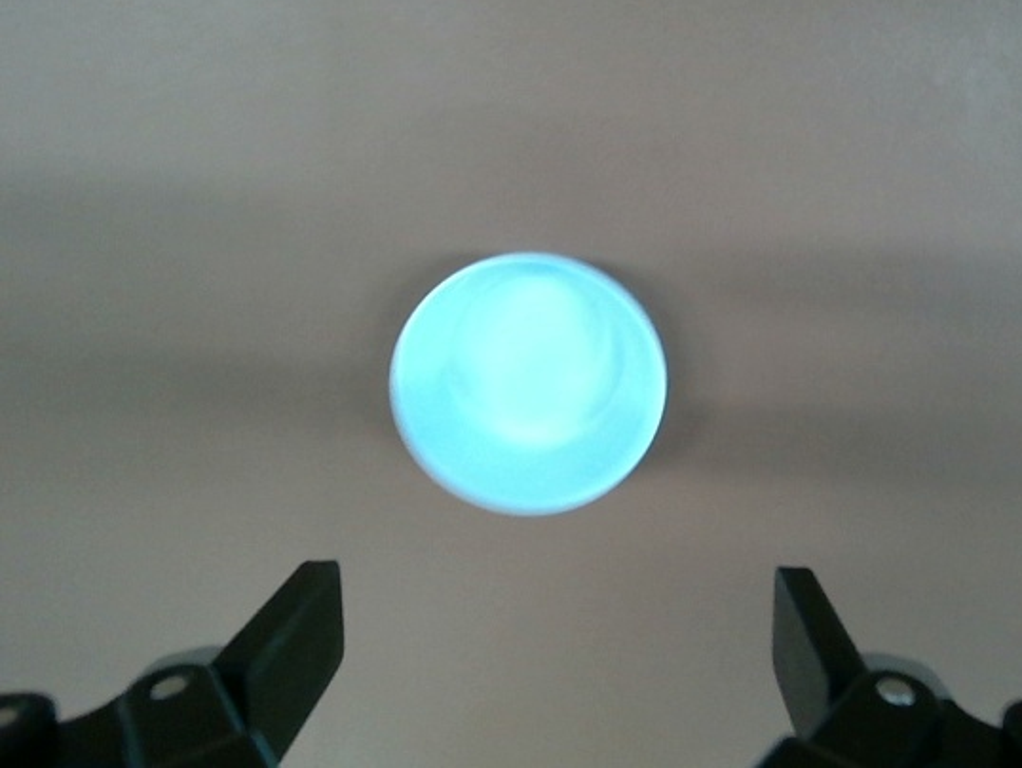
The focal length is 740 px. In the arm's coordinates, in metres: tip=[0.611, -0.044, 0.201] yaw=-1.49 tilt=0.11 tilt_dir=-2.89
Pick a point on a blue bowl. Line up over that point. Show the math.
Blue bowl: at (529, 369)
Spot straight below the gripper: (578, 343)
Offset right in the picture ≈ -0.025 m
Offset up in the picture ≈ -0.013 m
Picture right, in the arm's axes = (cos(yaw), sin(yaw)) = (cos(-1.49), sin(-1.49)) = (0.081, -0.997)
Picture up, in the arm's axes = (-sin(yaw), cos(yaw)) = (0.997, 0.081)
Move = offset right * picture right + offset up * picture up = -0.025 * (0.081, -0.997) + (-0.013) * (0.997, 0.081) = (-0.015, 0.024) m
New position = tip + move = (0.611, -0.044) + (-0.015, 0.024) = (0.596, -0.020) m
Distance to move = sqrt((-0.015)^2 + 0.024^2) = 0.028 m
Lined up before moving (within 0.02 m)? 0.028 >= 0.02, so no
